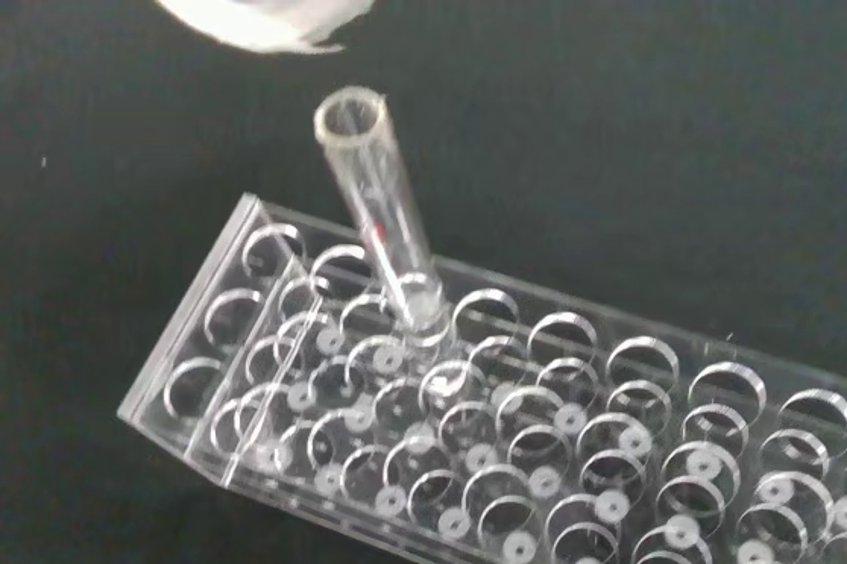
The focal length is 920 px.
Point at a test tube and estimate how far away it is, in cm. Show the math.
Position in the image: (375, 197)
Endpoints: (355, 221), (415, 203)
Span in pixels = √((415 − 355)² + (221 − 203)²) = 63 px
Actual span ≈ 1.6 cm
Distance from the camera = focal length × actual span / span in pixels = 920 × 1.6 / 63 = 23.4 cm
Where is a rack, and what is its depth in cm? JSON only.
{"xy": [609, 501], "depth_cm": 31.2}
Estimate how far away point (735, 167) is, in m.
0.363
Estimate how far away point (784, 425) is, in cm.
27.9
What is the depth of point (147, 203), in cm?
38.7
